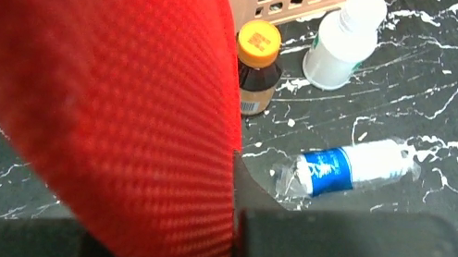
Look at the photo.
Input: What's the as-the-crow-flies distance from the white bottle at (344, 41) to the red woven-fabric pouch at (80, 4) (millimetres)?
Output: 258 millimetres.
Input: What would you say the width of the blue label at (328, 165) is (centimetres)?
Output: 3.1 centimetres.
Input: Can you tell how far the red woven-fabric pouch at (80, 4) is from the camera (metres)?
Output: 0.040 metres.
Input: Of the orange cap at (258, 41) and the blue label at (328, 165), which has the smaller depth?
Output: The orange cap.
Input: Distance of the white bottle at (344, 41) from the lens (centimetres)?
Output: 27.3 centimetres.
